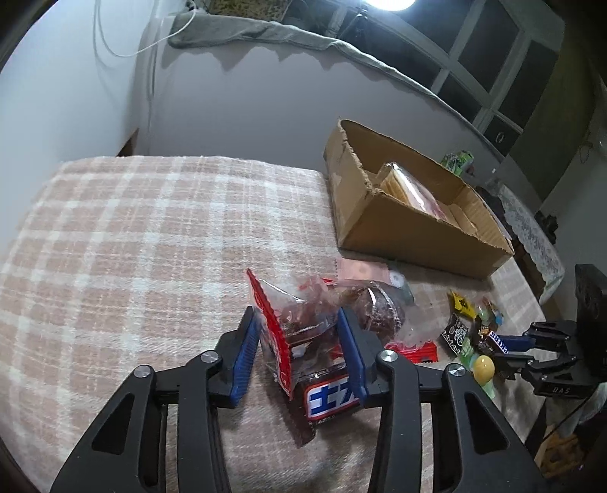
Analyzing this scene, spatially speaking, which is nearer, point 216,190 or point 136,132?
point 216,190

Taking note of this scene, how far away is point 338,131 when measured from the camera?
221mm

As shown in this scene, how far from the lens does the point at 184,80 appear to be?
0.415m

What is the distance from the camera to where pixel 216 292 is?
0.139m

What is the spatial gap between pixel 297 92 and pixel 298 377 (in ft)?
2.114

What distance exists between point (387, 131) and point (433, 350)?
0.753 meters

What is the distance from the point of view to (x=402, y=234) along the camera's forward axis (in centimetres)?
17.9

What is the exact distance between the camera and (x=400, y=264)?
0.698ft

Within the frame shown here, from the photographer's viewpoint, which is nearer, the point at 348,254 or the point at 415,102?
the point at 348,254

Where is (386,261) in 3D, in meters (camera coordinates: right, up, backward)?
(0.081, -0.008, -0.205)

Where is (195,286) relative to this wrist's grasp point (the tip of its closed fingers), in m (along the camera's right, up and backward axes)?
(-0.065, 0.014, -0.005)

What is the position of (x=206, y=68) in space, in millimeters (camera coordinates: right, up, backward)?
(-228, 453, -407)

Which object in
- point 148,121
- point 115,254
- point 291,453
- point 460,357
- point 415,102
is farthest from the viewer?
point 415,102

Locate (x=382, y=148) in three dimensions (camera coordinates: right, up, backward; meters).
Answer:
(0.115, 0.143, -0.285)

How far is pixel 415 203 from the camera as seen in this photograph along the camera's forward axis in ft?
0.696

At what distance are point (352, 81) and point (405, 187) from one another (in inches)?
19.71

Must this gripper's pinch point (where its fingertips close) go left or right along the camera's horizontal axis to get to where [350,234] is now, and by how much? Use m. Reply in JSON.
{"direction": "right", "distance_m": 0.041}

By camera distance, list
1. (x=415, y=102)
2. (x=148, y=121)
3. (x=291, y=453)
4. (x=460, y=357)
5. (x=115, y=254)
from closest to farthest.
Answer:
1. (x=291, y=453)
2. (x=115, y=254)
3. (x=460, y=357)
4. (x=148, y=121)
5. (x=415, y=102)

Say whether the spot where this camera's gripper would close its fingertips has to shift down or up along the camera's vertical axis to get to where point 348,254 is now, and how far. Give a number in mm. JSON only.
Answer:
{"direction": "up", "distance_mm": 33}

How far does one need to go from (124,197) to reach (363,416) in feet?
0.797

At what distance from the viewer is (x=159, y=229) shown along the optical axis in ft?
0.494

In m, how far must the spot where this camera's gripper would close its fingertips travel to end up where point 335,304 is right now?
0.022

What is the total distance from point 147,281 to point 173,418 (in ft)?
0.275

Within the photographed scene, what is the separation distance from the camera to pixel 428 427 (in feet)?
0.367

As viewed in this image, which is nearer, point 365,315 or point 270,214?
point 365,315

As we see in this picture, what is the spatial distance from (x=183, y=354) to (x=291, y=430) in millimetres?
71

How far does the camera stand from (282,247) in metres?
0.179
